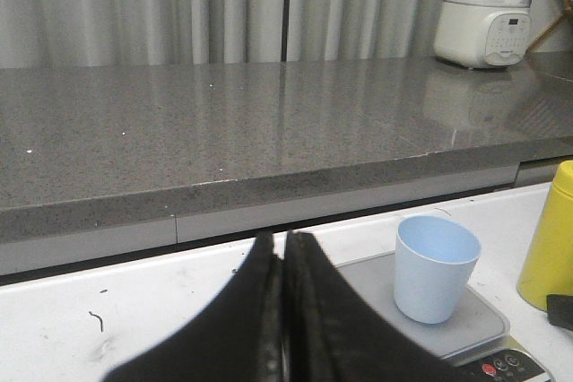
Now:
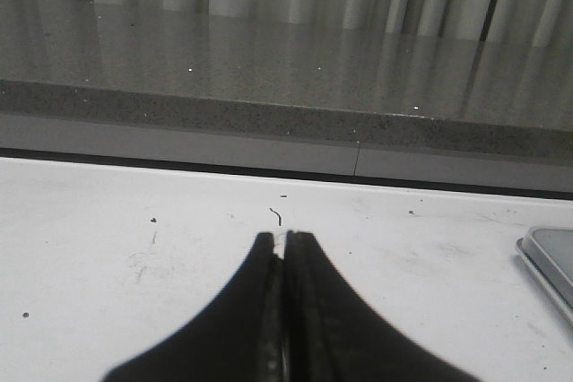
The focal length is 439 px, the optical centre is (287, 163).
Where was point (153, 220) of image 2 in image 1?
out of view
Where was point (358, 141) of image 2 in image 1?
[171, 214]
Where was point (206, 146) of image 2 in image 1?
[3, 258]
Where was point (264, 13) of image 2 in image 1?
[59, 57]
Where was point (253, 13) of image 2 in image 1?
[45, 60]
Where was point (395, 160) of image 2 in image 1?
[212, 221]
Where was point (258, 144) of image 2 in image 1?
[65, 242]
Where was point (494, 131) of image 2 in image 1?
[291, 178]
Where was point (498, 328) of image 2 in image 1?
hidden
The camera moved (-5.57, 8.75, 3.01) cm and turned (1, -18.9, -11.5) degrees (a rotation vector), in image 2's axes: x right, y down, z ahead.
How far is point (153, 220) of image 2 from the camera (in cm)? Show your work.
Match in image 1: out of view, so can't triangulate
Depth ≈ 44.1 cm
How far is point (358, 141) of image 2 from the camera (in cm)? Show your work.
Match in image 1: (171, 214)
Lens distortion: small
Corrected for the turn = (171, 214) rotated by (-1, 18.9, 11.5) degrees = (309, 211)
Disparity in y = 211 − 141 = 70 px
Pixels from centre = 211 − 163 = 48 px
Depth = (focal length × move down − pixels from centre × move ahead) / disparity = (439 × 8.75 − 48 × 3.01) / 70 = (3841.25 − 144.48) / 70 = 3696.77 / 70 = 52.8 cm
